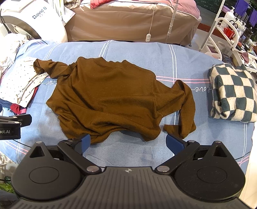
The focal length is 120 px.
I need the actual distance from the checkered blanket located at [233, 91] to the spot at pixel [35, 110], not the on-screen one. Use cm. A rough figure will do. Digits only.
78
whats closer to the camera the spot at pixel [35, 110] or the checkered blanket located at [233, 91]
checkered blanket located at [233, 91]
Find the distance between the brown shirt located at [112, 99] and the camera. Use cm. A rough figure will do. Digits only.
41
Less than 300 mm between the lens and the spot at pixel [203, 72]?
No.
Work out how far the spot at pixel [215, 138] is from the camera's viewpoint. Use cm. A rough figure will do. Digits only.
34
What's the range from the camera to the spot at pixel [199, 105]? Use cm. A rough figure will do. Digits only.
40
